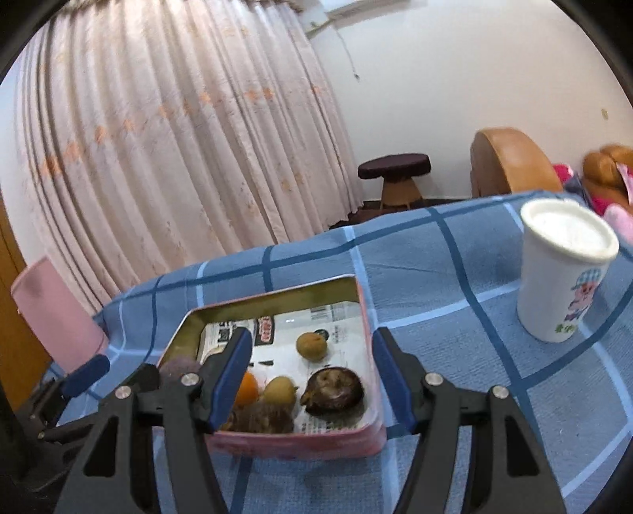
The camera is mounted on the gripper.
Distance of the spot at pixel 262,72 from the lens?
about 129.0 centimetres
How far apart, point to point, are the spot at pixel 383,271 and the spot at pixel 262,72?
about 181.7 centimetres
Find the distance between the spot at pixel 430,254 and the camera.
about 23.0 centimetres
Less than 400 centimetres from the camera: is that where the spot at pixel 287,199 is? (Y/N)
Y
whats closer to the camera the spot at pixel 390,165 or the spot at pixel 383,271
the spot at pixel 383,271
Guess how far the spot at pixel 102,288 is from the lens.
about 74.0 centimetres
